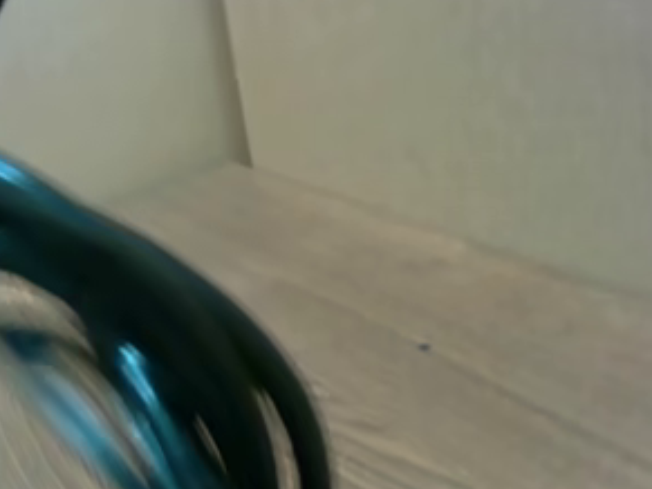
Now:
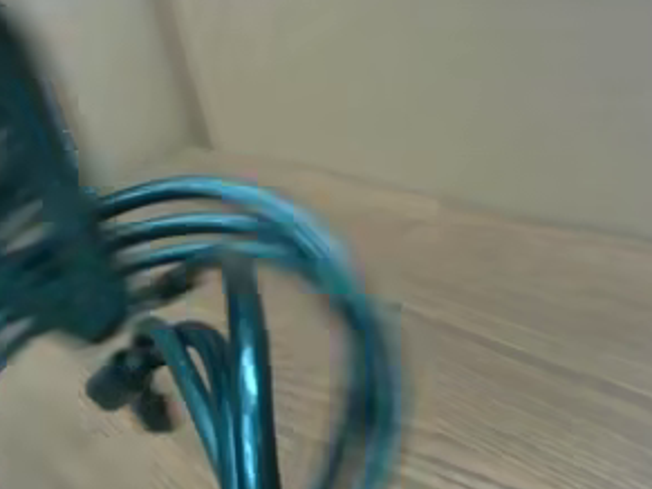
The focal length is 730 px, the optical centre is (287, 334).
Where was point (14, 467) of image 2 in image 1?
[27, 463]
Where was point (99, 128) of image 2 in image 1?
[140, 133]
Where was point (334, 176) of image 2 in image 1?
[369, 207]
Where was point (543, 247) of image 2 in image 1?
[571, 304]
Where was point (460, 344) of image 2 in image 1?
[481, 392]
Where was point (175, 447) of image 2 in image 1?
hidden
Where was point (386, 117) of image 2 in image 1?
[428, 157]
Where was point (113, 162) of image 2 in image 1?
[149, 167]
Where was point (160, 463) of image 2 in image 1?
hidden
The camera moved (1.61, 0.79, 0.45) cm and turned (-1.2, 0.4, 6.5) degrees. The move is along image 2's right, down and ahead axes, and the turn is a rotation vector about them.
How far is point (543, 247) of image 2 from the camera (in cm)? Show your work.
Match in image 1: (571, 304)
Lens distortion: small
Corrected for the turn = (571, 304) rotated by (1.2, -0.4, -6.5) degrees = (560, 257)
Disparity in x = 560 − 543 = 17 px
Pixels from centre = 560 − 287 = 273 px
Depth = (focal length × move right − pixels from centre × move ahead) / disparity = (730 × 1.61 − 273 × 0.45) / 17 = (1175.3 − 122.85) / 17 = 1052.45 / 17 = 61.9 cm
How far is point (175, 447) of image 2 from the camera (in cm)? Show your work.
Match in image 1: hidden, so can't triangulate
Estimated depth ≈ 52.0 cm
